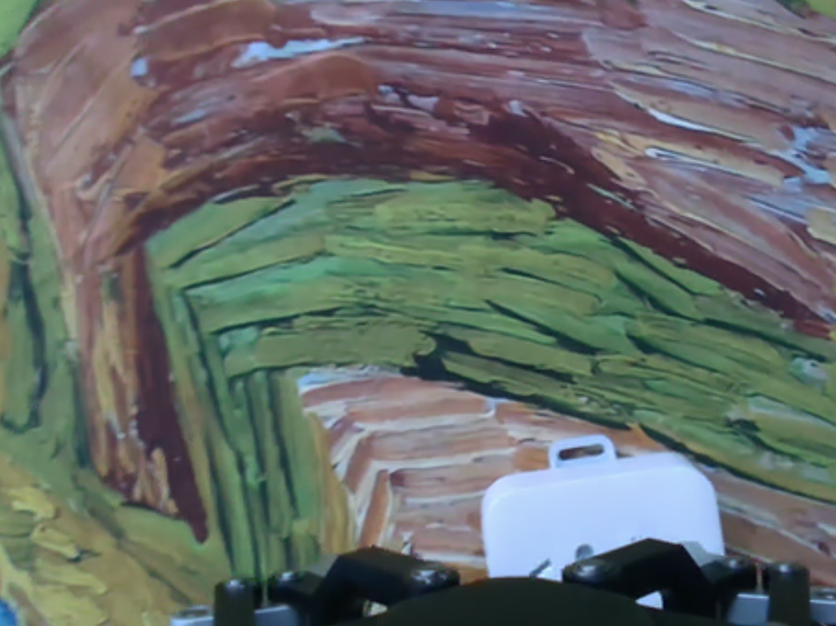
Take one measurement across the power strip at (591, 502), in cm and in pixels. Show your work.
Real size ≈ 7.1 cm
Edge pixels: (482, 518), (714, 486)
Size in pixels = √((714 - 482)² + (518 - 486)²) = 234 px
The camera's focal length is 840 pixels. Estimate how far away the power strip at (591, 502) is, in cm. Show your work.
Distance = focal length × real size / size in pixels = 840 × 7.1 / 234 = 25.5 cm
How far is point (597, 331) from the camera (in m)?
0.283
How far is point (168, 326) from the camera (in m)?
0.277
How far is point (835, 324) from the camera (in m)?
0.287
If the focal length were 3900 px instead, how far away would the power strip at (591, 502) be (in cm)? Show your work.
Distance = focal length × real size / size in pixels = 3900 × 7.1 / 234 = 118.3 cm
